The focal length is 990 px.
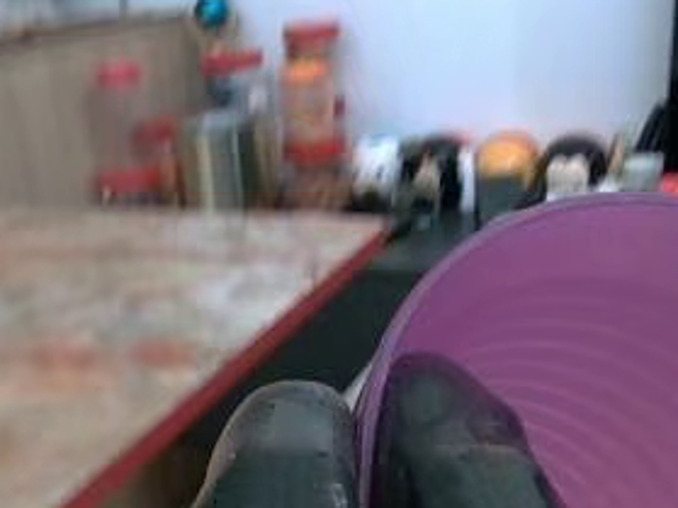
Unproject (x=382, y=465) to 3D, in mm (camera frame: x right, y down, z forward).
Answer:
(4, 18, 82)

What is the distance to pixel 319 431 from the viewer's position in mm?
80

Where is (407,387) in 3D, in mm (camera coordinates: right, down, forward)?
(6, 12, 90)

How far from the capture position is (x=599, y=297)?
0.434ft

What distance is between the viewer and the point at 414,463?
3.01 inches

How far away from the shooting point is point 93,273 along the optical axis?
99.1cm

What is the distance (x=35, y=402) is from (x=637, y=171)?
3.347 feet

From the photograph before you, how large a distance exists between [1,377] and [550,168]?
1.036 metres

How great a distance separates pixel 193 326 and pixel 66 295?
174 mm

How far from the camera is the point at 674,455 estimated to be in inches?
5.32

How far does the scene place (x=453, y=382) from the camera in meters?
0.090

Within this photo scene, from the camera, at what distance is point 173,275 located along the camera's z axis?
38.04 inches

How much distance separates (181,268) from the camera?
3.234ft

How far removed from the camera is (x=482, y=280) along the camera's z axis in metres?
0.120

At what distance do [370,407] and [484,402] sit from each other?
1.2 centimetres

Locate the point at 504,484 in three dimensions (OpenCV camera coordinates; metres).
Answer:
(0.012, 0.017, 0.071)
